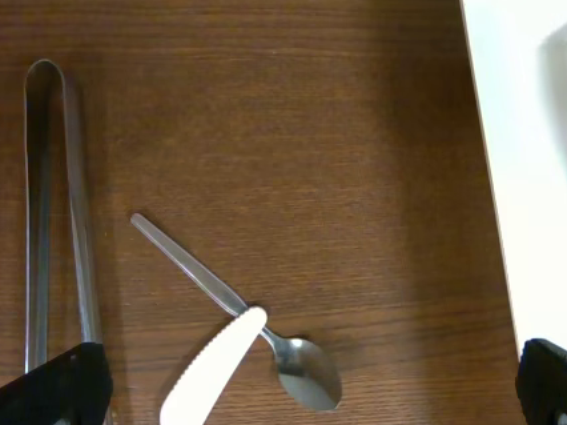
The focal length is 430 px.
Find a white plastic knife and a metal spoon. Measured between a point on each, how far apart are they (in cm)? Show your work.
White plastic knife: at (189, 403), depth ≈ 21.7 cm
Metal spoon: at (310, 381), depth ≈ 20.9 cm
Offset across the image ≈ 6.3 cm
Depth offset = 21.7 − 20.9 = 0.8 cm
Distance = √(offset across the image² + depth offset²) = √(6.3² + 0.8²) = 6.4 cm
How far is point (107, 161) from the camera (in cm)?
22.8
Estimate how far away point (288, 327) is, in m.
0.226
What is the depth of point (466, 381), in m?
0.228
